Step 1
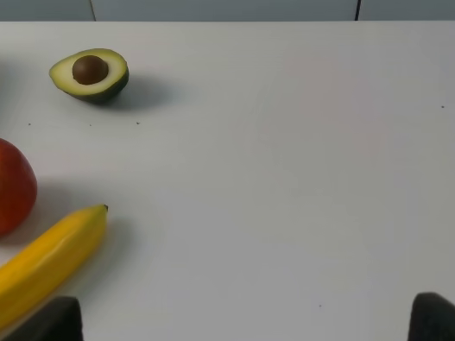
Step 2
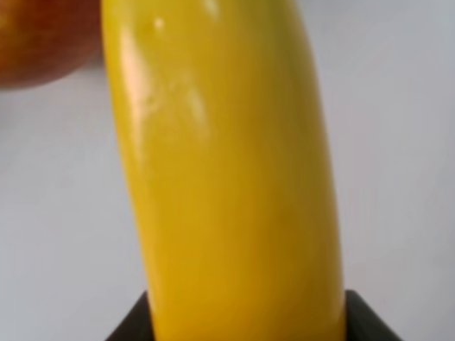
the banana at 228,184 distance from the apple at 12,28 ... 10.0cm
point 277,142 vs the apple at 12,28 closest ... Point 277,142
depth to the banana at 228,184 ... 8.1cm
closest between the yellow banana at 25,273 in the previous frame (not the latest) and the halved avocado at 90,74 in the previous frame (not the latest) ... The yellow banana
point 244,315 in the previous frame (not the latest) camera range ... 40.2cm
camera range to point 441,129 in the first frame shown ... 53.5cm
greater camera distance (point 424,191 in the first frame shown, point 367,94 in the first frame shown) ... Point 367,94 in the first frame shown
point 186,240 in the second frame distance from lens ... 8.3cm
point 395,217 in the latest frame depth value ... 22.8cm
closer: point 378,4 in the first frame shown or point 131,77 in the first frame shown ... Point 131,77 in the first frame shown
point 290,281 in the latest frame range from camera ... 8.4cm
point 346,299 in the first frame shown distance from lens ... 40.9cm
